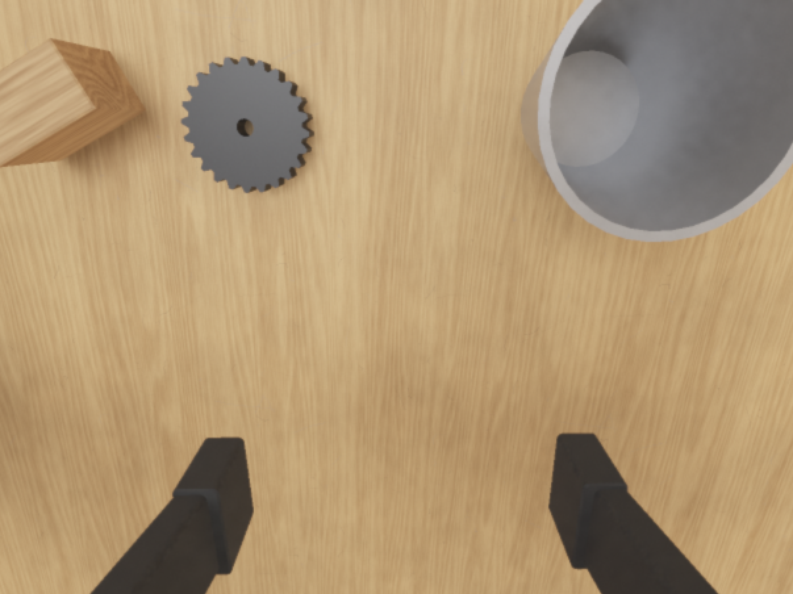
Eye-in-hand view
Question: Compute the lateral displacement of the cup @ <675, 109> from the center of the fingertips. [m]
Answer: Right: 0.099 metres.

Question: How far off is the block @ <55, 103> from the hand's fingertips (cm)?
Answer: Around 17.6 centimetres.

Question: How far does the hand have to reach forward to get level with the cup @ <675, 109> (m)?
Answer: Around 0.075 metres.

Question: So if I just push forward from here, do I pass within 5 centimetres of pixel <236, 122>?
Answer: No.

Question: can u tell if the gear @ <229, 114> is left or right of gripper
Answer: Left.

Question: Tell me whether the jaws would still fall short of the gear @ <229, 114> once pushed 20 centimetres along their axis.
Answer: No.

